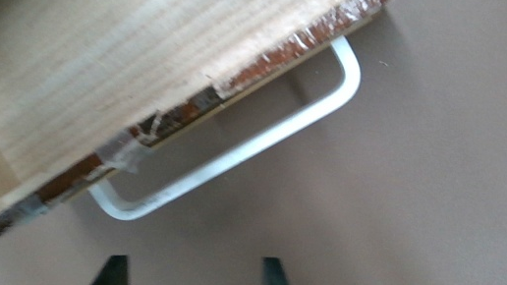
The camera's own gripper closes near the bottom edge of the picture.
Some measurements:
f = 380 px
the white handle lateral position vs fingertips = 2 inches left
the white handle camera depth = 9 inches
